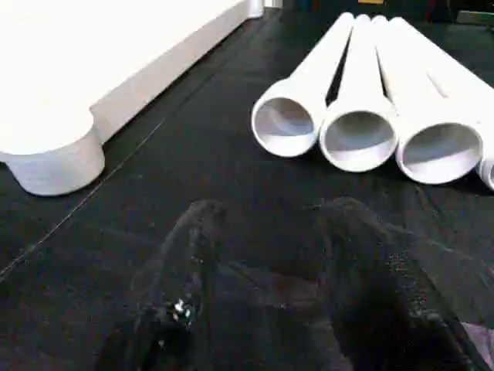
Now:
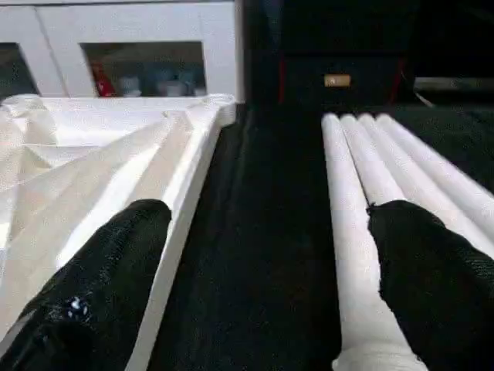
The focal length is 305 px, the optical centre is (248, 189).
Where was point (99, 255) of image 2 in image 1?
on the gripper
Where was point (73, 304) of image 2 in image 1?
on the gripper
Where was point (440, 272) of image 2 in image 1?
on the gripper
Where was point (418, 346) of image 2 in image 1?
on the gripper
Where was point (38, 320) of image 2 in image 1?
on the gripper
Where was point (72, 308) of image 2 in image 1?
on the gripper
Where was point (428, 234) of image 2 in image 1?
on the gripper
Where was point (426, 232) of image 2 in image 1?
on the gripper
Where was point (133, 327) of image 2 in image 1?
on the gripper
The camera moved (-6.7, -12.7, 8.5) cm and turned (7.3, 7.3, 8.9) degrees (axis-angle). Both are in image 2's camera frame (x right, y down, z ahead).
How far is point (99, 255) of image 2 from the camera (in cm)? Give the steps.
In image 1: it moves with the camera, so can't triangulate
Estimated depth ≈ 6.8 cm
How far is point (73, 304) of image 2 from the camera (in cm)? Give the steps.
In image 1: it moves with the camera, so can't triangulate
Estimated depth ≈ 5.5 cm
